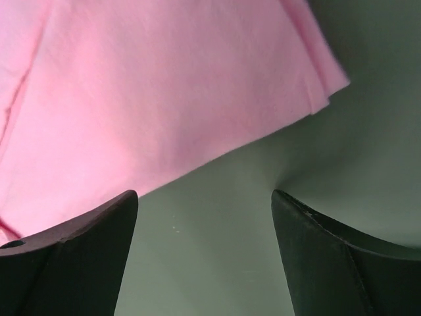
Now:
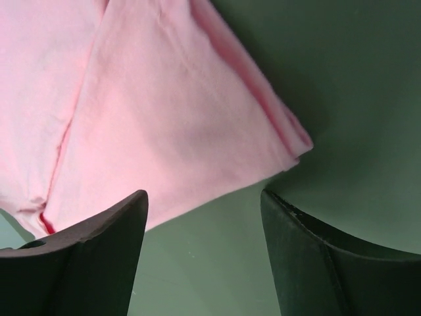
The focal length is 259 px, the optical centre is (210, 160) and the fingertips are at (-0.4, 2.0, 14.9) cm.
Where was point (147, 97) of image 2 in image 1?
[139, 31]
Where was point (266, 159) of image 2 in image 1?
[293, 100]
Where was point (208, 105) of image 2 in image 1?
[224, 36]
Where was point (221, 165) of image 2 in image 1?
[230, 115]
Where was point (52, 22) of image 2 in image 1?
out of view
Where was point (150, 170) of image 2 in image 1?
[135, 131]
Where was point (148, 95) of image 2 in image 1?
[141, 29]
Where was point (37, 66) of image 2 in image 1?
out of view
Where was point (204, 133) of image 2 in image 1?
[212, 76]
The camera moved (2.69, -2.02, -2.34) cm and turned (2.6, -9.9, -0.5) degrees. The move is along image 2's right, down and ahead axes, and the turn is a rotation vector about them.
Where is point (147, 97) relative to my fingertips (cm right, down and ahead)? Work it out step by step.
Same point in image 1: (139, 31)
Lens distortion: small
Without the rotation = (139, 31) rotated by (-2.6, 9.9, 0.5) degrees = (187, 49)
Shift in y = 49 - 97 = -48 px
Pixels from centre = 49 - 160 = -111 px
Depth = (focal length * move down - pixels from centre * move ahead) / shift = (259 * (-2.02) - (-111) * (-2.34)) / (-48) = (-523.18 - 259.74) / (-48) = -782.92 / (-48) = 16.3 cm
Right of the camera = (x - centre x) * depth / focal length = (147 - 210) * 16.3 / 259 = -4.0 cm
Down from the camera = (y - centre y) * depth / focal length = (97 - 160) * 16.3 / 259 = -4.0 cm
Offset = (right, down, depth) - fingertips = (-4.0, -4.0, 16.3) - (-0.4, 2.0, 14.9) = (-3.6, -6.0, 1.4) cm
Would closing now pinch that exact spot? no
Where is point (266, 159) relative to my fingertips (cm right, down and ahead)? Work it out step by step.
Same point in image 1: (293, 100)
Lens distortion: small
Without the rotation = (293, 100) rotated by (-2.6, 9.9, 0.5) degrees = (345, 109)
Shift in x = 345 - 266 = 79 px
Pixels from centre = 345 - 210 = 135 px
Depth = (focal length * move right - pixels from centre * move ahead) / shift = (259 * 2.69 - 135 * (-2.34)) / 79 = (696.71 - (-315.9)) / 79 = 1012.61 / 79 = 12.8 cm
Right of the camera = (x - centre x) * depth / focal length = (266 - 210) * 12.8 / 259 = 2.8 cm
Down from the camera = (y - centre y) * depth / focal length = (159 - 160) * 12.8 / 259 = 0.0 cm
Offset = (right, down, depth) - fingertips = (2.8, 0.0, 12.8) - (-0.4, 2.0, 14.9) = (3.2, -2.0, -2.1) cm
Would closing now pinch that exact spot? no
